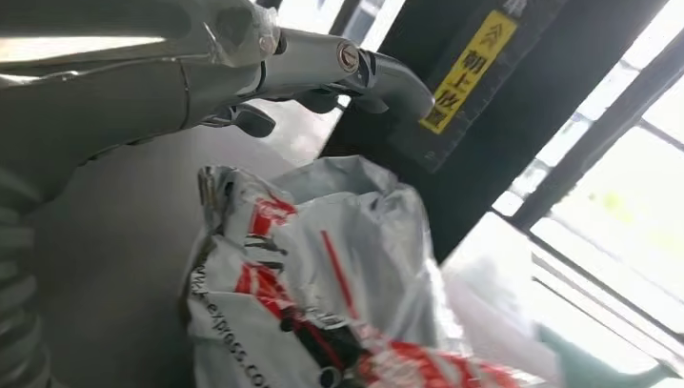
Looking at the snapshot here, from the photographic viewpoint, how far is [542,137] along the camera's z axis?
280 mm

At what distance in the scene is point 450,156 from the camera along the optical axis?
1.015 ft

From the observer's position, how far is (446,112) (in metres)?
0.300

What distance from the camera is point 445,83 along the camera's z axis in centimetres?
29.5

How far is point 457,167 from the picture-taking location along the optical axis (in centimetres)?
31.0

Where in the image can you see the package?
[346, 292]

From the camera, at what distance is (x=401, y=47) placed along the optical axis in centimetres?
30.1
